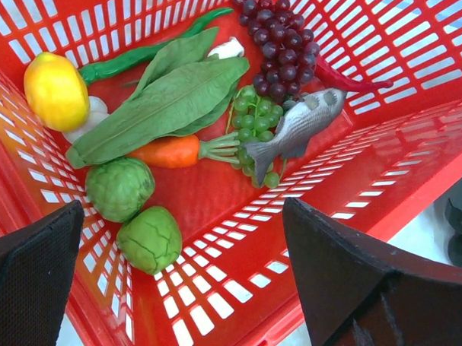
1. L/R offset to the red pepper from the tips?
About 20.5cm right.
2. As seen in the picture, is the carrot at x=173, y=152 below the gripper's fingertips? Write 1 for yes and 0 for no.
0.
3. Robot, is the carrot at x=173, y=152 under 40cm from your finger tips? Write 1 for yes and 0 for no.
1
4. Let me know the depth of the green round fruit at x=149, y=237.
Its depth is about 33.3cm.
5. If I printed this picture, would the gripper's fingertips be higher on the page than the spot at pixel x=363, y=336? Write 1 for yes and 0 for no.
1.
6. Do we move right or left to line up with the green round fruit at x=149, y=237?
The answer is left.
